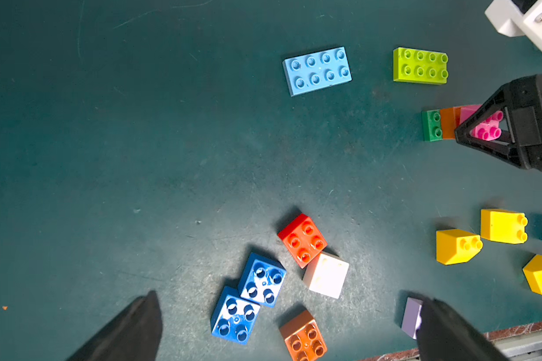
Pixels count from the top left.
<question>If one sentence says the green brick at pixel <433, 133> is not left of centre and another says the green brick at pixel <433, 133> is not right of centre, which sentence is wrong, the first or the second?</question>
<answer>the second</answer>
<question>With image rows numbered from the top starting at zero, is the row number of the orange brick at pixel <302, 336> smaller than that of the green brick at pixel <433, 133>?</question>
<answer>no</answer>
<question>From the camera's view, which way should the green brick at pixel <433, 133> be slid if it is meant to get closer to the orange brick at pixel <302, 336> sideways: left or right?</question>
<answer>left</answer>
